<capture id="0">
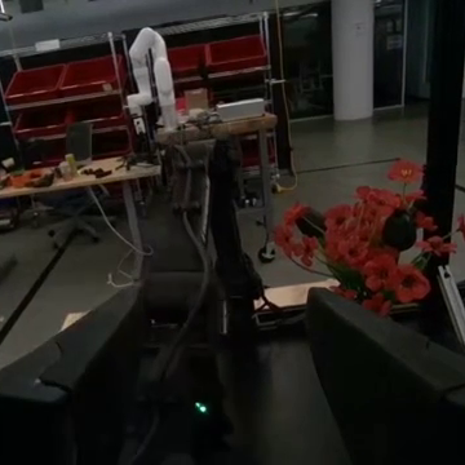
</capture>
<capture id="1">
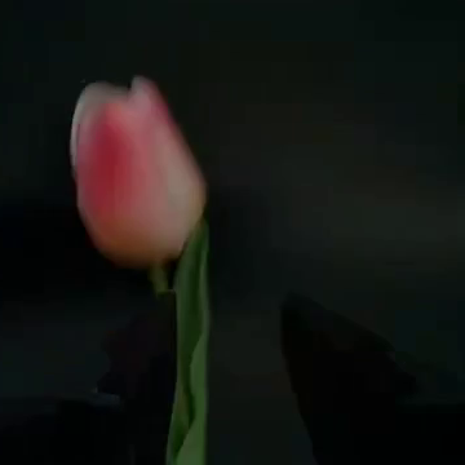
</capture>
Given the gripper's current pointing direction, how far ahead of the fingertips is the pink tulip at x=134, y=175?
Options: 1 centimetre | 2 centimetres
2 centimetres
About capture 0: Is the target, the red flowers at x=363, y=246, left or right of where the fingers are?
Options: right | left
right
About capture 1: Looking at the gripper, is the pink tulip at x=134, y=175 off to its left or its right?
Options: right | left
left
